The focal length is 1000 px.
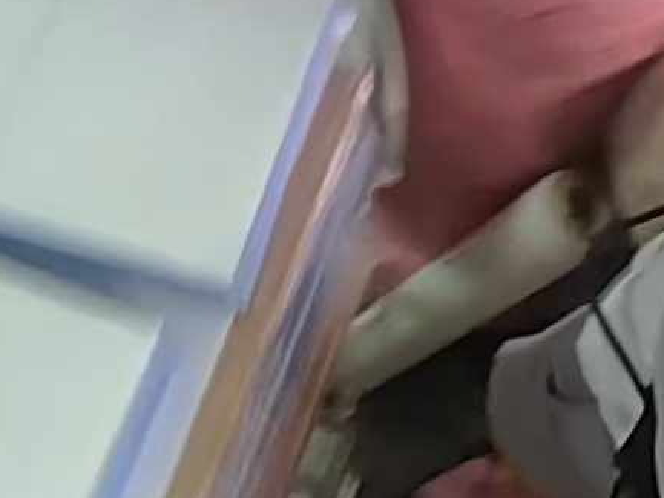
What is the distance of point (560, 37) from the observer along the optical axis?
35.17 inches

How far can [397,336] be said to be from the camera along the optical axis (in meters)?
1.194

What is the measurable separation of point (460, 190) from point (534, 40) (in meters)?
0.301

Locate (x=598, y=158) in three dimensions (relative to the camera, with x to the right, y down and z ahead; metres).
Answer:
(0.275, -0.093, 1.027)

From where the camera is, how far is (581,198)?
39.87 inches

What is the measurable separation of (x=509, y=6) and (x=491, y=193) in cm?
32.7

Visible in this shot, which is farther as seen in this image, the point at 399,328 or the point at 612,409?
the point at 399,328

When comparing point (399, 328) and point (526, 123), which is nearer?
point (526, 123)

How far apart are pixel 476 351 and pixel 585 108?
0.534 m

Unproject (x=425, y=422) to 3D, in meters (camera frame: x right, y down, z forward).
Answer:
(0.135, 0.248, 1.422)

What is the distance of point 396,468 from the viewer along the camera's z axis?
4.569 feet

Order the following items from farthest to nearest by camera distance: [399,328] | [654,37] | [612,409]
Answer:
1. [399,328]
2. [654,37]
3. [612,409]

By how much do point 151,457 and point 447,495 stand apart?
2.978 feet

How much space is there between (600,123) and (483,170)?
164 millimetres

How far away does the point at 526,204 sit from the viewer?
3.353ft

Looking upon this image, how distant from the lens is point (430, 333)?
1.173m

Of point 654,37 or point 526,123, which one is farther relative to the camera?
point 526,123

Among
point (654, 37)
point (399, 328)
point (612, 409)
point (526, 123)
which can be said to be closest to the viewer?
point (612, 409)

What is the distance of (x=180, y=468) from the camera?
0.526m

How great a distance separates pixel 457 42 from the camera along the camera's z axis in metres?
0.977

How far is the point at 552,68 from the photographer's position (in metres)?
0.935

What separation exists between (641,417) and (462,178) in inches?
26.54

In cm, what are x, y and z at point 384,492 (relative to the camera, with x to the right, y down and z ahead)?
(7.4, 33.9, 138.0)
